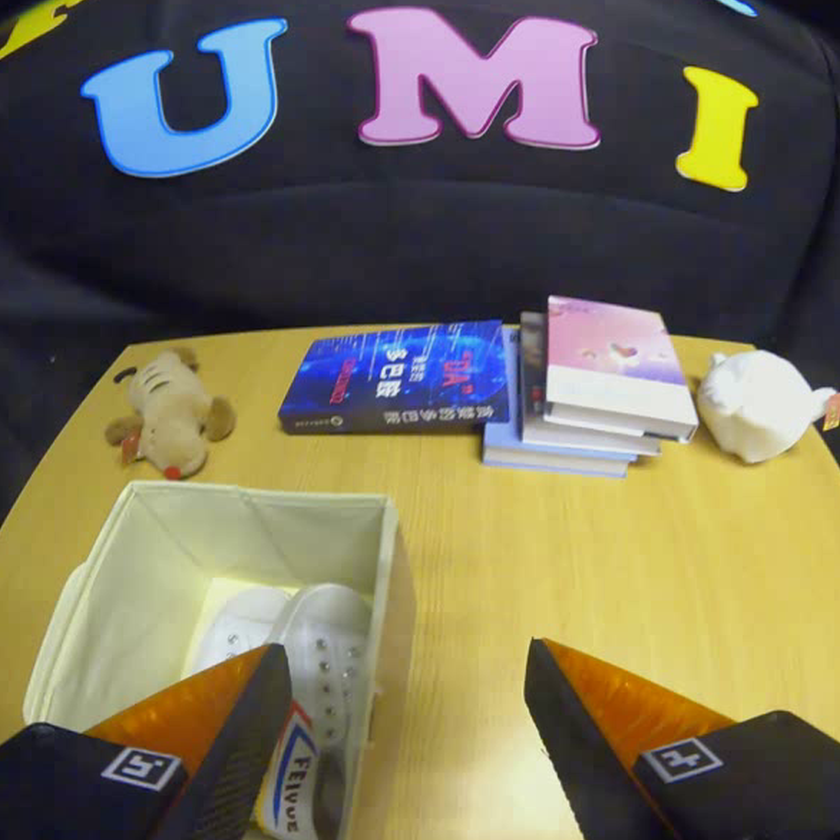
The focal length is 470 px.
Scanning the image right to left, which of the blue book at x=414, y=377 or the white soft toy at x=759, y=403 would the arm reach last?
The blue book.
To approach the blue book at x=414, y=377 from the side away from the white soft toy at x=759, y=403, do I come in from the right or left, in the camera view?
Left.
